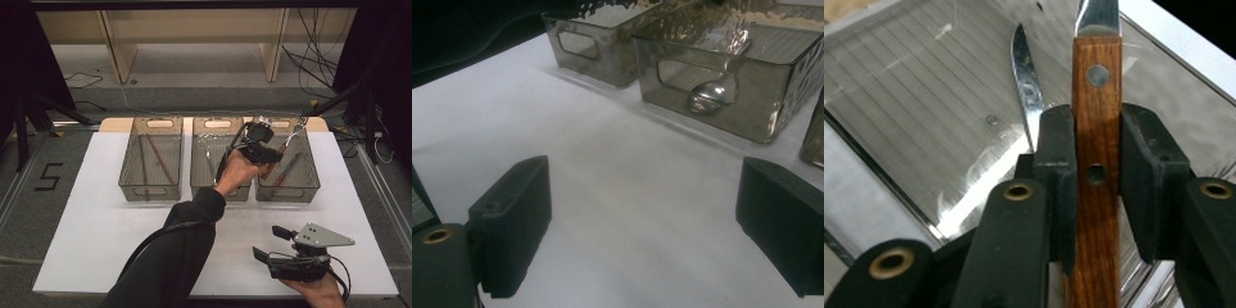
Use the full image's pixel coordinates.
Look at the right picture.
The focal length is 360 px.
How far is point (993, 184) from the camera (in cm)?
22.0
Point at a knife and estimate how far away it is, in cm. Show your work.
Pixel: (1095, 116)
Edges: (1070, 109), (1120, 110)
Span in pixels = √((1120 − 1070)² + (110 − 109)²) = 50 px
Physical span ≈ 1.3 cm
Depth = focal length × physical span ÷ span in pixels = 360 × 1.3 ÷ 50 = 9.4 cm
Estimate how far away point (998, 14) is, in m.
0.290
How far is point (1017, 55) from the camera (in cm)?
26.7
